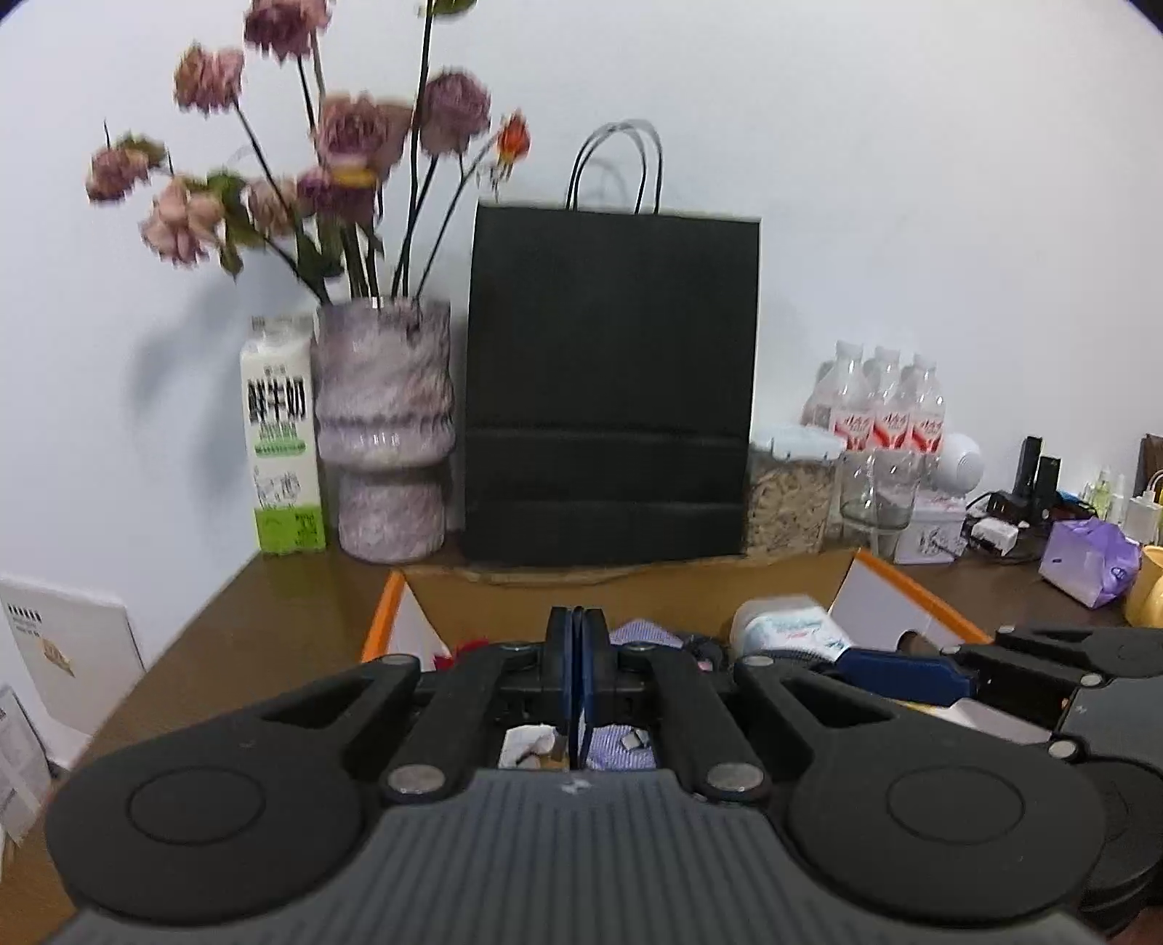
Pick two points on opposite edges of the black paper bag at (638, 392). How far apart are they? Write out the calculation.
Actual size ≈ 25.0 cm
Edges: (466, 382), (752, 399)
Apparent size = √((752 − 466)² + (399 − 382)²) = 287 px
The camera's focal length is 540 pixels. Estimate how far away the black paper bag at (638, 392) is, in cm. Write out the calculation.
Distance = focal length × actual size / apparent size = 540 × 25.0 / 287 = 47.0 cm
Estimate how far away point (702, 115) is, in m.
0.484
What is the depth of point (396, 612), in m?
0.281
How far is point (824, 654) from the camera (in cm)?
28.5
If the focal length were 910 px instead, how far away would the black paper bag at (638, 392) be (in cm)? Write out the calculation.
Distance = focal length × actual size / apparent size = 910 × 25.0 / 287 = 79.3 cm
